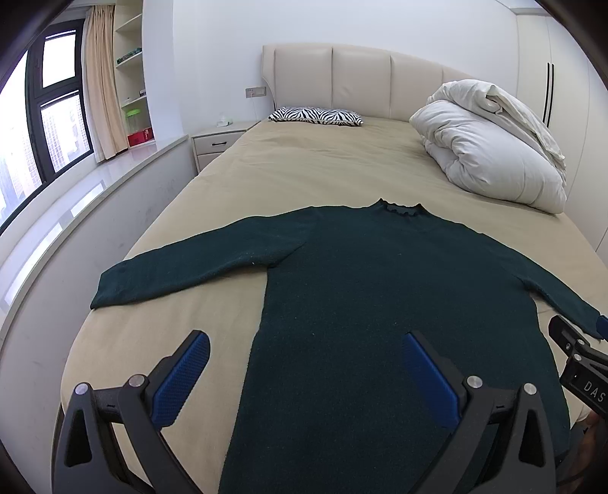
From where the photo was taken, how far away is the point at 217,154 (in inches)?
65.05

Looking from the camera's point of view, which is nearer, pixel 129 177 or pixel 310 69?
pixel 129 177

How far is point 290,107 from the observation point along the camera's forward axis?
4.652ft

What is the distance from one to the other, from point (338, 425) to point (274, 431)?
6.1cm

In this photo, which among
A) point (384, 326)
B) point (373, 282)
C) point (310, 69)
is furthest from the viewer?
point (310, 69)

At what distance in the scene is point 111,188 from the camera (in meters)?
0.884

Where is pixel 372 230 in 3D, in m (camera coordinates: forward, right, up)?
(0.418, 0.128, 0.059)

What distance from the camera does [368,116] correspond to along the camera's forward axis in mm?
1535

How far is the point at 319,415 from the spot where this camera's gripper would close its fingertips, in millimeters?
130

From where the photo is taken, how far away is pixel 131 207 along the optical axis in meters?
1.075

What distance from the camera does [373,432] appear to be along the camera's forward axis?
173 millimetres

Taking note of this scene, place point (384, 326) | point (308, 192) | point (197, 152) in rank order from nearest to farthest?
1. point (384, 326)
2. point (308, 192)
3. point (197, 152)

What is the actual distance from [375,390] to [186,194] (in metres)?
0.611

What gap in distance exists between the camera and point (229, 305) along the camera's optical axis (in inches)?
11.47

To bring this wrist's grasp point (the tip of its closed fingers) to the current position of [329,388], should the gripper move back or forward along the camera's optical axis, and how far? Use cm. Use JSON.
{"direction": "forward", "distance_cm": 8.1}

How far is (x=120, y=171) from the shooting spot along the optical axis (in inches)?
40.66

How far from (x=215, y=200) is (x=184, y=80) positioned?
1.740 metres

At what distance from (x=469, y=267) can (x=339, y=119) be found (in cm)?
128.9

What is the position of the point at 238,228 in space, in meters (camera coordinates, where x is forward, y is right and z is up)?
(0.405, -0.118, 0.060)

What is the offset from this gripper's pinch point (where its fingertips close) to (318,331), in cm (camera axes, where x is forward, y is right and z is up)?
(13.2, 1.6, -4.6)

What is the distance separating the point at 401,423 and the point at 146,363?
29.6 centimetres

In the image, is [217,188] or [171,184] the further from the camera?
[171,184]

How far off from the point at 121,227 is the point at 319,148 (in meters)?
1.135

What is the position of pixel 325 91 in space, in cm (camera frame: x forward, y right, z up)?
(144.5, 16.4, 133.0)

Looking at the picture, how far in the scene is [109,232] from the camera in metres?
0.910

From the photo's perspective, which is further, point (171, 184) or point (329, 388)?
point (171, 184)

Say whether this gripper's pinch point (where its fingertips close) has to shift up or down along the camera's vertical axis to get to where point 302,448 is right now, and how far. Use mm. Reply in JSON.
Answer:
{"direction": "down", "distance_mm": 138}
